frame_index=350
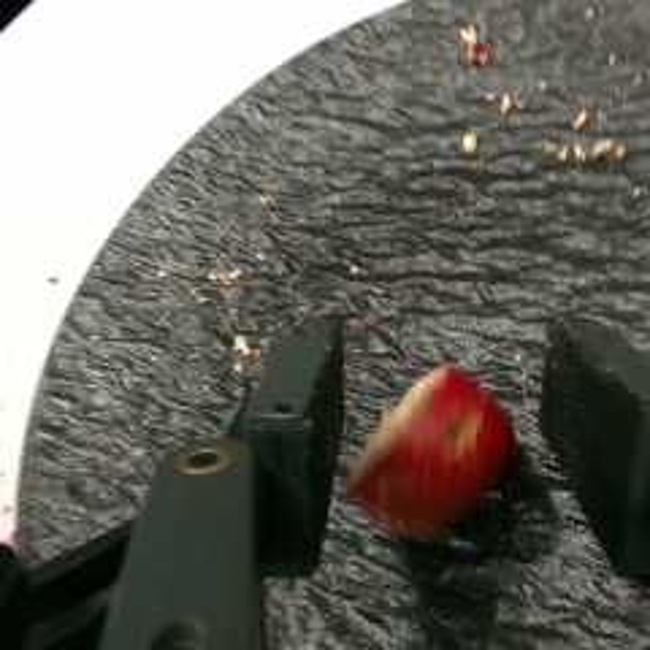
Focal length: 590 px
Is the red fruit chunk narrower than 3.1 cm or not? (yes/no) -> yes
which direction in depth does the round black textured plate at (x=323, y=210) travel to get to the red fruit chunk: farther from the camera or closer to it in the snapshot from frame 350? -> closer
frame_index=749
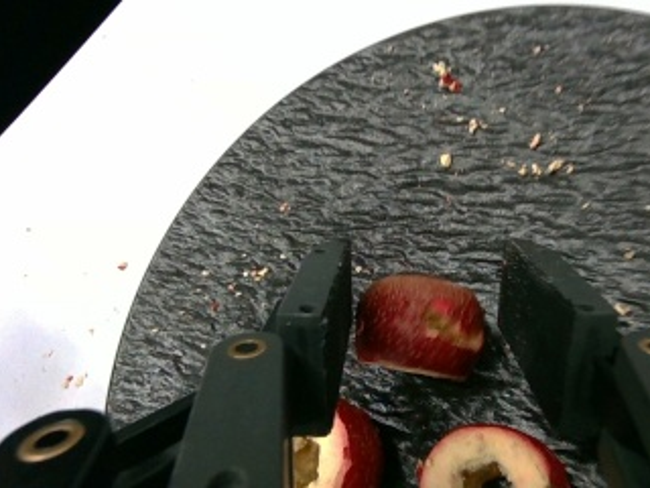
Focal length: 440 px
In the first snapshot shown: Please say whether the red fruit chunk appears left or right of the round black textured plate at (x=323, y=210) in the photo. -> right
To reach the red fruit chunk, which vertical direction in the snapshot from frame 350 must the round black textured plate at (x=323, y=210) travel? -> down
